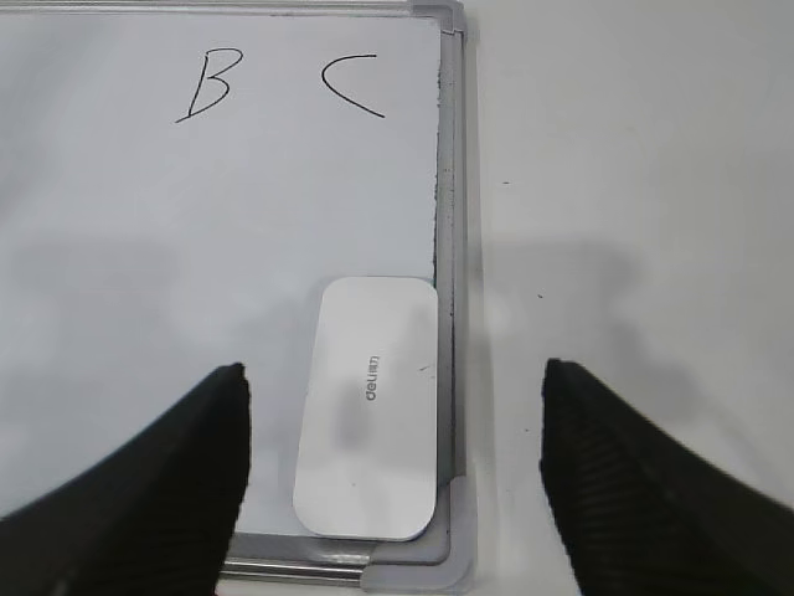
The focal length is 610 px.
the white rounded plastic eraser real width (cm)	6
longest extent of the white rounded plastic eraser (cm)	13
